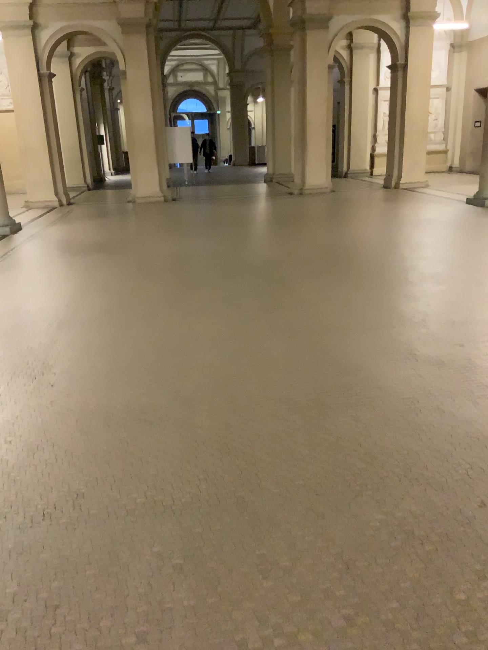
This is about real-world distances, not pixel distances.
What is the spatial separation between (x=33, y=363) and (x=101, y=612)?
2426 millimetres

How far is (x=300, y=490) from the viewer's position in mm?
2389

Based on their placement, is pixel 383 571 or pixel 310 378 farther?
pixel 310 378

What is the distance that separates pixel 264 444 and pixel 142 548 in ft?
2.87

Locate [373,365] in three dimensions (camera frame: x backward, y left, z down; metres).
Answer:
(-3.63, -0.88, 0.32)

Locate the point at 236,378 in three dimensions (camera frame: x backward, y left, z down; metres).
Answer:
(-3.53, 0.04, 0.40)

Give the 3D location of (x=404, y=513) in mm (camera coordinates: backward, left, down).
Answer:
(-2225, -665, 805)

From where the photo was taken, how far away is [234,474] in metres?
2.52

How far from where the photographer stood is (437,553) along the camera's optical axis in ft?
6.58

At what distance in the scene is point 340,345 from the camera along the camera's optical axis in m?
3.99

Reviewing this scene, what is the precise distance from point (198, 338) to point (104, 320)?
1001 mm

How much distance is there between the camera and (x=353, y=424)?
2.91 m

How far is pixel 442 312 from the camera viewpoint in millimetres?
4566

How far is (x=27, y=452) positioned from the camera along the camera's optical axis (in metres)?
2.77

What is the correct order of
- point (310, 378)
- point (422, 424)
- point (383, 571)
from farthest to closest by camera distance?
1. point (310, 378)
2. point (422, 424)
3. point (383, 571)

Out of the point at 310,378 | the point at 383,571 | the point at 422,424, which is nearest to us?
the point at 383,571

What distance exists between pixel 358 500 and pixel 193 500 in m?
0.71

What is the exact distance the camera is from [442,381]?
336 cm

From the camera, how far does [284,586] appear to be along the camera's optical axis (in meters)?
1.88

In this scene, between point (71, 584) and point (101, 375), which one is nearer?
point (71, 584)

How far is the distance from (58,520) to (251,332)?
234cm

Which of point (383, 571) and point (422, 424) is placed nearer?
point (383, 571)

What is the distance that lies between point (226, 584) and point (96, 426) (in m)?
1.37
